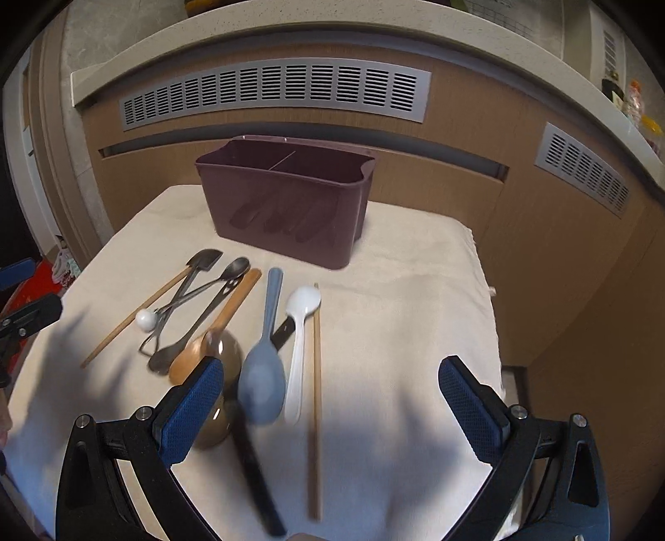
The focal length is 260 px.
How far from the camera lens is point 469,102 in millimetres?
247

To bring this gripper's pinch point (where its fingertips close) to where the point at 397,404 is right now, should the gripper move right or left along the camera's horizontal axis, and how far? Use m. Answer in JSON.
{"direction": "right", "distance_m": 0.048}

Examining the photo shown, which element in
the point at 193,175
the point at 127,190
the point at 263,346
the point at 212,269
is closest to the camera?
the point at 263,346

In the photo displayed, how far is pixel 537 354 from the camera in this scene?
0.575 meters

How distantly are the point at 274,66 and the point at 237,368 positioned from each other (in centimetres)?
37.8

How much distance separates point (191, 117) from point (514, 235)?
600mm

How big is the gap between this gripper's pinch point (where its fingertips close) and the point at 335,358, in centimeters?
7.2

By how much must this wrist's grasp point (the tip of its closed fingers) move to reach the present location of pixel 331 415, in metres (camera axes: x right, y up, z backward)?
(-0.001, -0.058, -0.035)

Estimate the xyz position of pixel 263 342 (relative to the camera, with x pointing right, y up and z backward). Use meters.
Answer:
(-0.052, -0.046, -0.188)

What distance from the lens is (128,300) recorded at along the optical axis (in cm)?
21.8

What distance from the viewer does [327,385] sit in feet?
0.595

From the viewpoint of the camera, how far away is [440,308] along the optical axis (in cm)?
23.2

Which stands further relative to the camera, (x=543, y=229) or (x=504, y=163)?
(x=543, y=229)

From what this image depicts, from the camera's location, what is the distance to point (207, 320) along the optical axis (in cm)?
21.4

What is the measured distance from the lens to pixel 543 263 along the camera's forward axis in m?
0.378

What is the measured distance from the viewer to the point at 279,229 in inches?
9.96

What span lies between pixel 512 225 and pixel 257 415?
453 mm

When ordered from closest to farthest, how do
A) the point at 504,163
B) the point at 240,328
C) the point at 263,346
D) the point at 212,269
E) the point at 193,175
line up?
the point at 263,346 → the point at 240,328 → the point at 212,269 → the point at 504,163 → the point at 193,175

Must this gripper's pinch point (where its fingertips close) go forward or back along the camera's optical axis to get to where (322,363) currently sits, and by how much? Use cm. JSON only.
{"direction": "forward", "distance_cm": 6.5}

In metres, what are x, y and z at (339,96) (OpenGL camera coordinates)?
(0.011, 0.254, -0.284)

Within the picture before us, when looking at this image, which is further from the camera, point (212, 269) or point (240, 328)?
point (212, 269)

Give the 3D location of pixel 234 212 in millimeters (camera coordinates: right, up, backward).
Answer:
(-105, 76, -257)

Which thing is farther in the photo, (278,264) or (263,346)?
(278,264)

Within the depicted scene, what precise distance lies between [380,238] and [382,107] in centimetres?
18.4

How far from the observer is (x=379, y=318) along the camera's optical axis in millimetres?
227

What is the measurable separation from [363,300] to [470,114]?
0.295 m

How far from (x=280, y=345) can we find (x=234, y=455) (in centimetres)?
9.7
